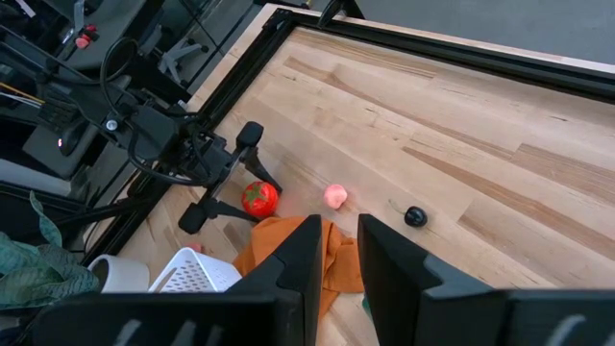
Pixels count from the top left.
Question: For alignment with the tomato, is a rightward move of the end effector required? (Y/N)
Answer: N.

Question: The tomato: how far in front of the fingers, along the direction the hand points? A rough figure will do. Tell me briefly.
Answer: 326 millimetres more.

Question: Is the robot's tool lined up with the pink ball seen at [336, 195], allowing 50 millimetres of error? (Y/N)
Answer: N.

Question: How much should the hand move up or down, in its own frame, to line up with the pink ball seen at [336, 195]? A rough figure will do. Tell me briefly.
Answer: Move 119 millimetres down.

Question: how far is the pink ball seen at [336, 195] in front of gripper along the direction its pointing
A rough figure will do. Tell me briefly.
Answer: The pink ball seen at [336, 195]: 284 millimetres.

